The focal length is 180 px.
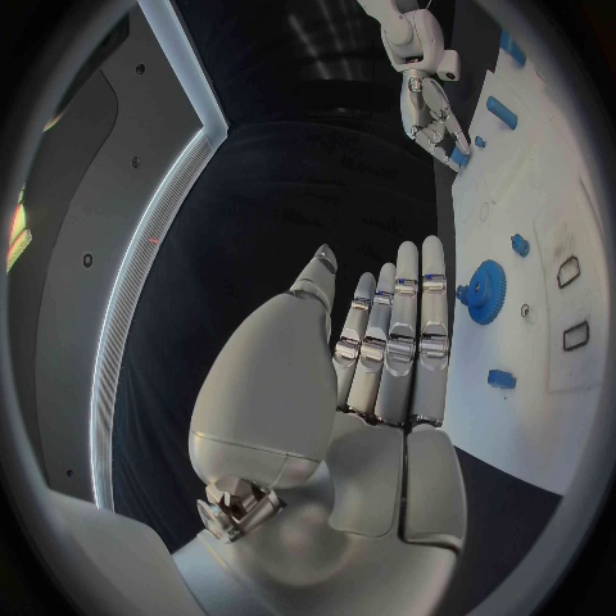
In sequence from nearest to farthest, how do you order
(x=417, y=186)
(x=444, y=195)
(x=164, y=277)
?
(x=444, y=195) < (x=417, y=186) < (x=164, y=277)

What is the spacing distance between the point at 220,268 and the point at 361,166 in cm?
74.9

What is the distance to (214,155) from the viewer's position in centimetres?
115.2

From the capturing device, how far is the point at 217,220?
32.12 inches

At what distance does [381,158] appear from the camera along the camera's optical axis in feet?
2.24

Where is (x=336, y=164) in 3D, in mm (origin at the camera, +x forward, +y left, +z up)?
(737, -124, 564)

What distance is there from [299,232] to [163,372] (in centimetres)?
79.3

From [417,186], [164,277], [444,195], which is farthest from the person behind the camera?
[164,277]

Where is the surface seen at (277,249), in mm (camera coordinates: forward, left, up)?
(660, 130, 187)

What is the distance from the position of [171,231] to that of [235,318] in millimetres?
887

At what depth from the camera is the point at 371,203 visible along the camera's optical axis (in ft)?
2.06

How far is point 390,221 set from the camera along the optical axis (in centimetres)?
58.3

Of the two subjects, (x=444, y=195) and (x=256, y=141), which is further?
(x=256, y=141)

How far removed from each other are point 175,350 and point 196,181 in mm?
1101

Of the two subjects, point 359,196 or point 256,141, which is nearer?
point 359,196

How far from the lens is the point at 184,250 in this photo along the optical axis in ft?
2.67

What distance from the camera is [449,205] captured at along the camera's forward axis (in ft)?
0.87

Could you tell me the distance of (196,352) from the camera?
1.984 ft

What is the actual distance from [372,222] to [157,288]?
45.99 inches

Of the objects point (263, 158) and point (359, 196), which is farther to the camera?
point (263, 158)

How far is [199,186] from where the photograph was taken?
102.2cm

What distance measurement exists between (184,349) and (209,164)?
1239 millimetres

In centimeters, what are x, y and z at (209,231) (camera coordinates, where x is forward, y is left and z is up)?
(80.2, 53.8, 33.1)
